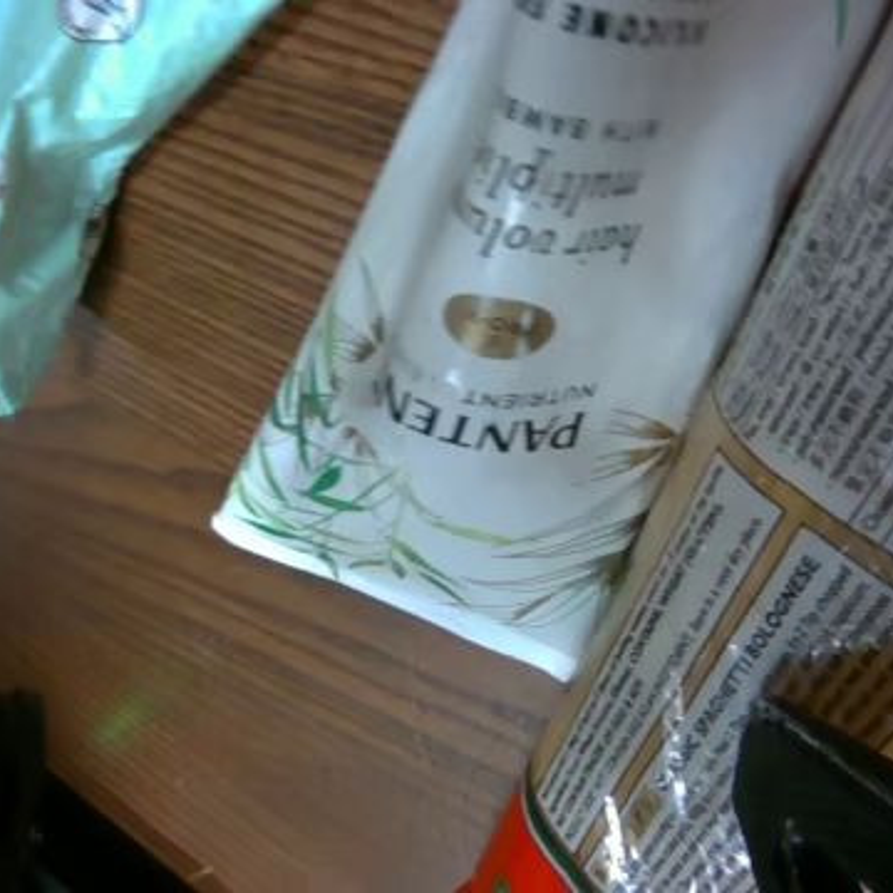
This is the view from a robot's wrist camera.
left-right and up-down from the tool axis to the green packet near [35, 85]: left by 59mm, then up by 70mm
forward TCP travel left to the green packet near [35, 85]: 75mm
